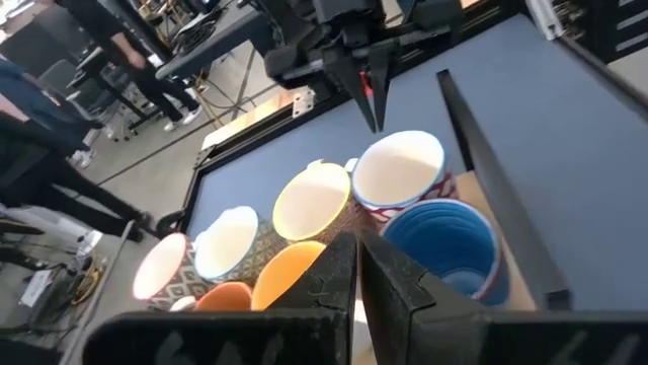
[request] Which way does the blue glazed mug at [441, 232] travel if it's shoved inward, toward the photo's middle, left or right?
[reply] left
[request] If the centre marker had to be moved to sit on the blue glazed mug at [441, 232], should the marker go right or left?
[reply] right
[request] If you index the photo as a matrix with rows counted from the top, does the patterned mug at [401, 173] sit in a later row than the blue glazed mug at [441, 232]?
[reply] no
